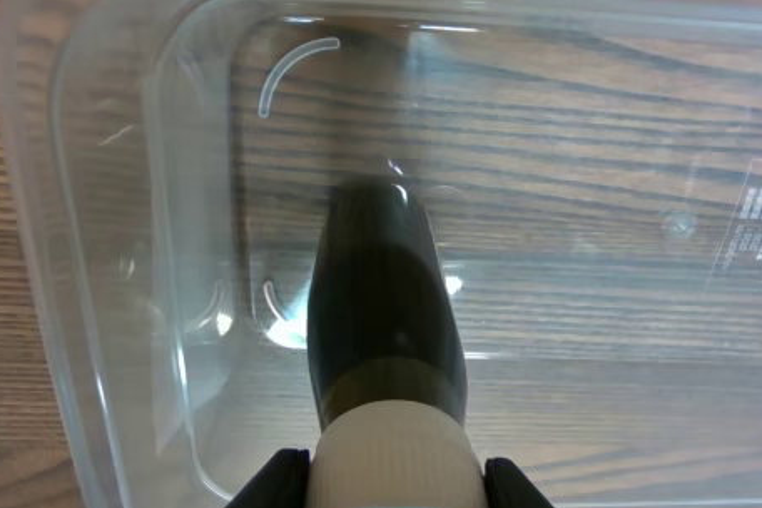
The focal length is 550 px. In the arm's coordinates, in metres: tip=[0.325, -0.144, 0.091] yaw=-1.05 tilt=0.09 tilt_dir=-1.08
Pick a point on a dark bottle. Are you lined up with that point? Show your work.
Dark bottle: at (381, 330)
Spot straight below the gripper: (387, 479)
Gap right in the picture ~ 0.001 m
Gap up in the picture ~ 0.017 m
Picture right, in the arm's axes = (cos(yaw), sin(yaw)) = (cos(-1.05), sin(-1.05)) = (0.498, -0.867)
Picture up, in the arm's axes = (-sin(yaw), cos(yaw)) = (0.867, 0.498)
Move = gap right * picture right + gap up * picture up = 0.001 * (0.498, -0.867) + 0.017 * (0.867, 0.498) = (0.015, 0.008) m
Goal = tip + move = (0.325, -0.144) + (0.015, 0.008) = (0.340, -0.136) m
Distance to move = sqrt(0.015**2 + 0.008**2) = 0.017 m
Lined up (within 0.02 m)? 0.017 < 0.02, so yes
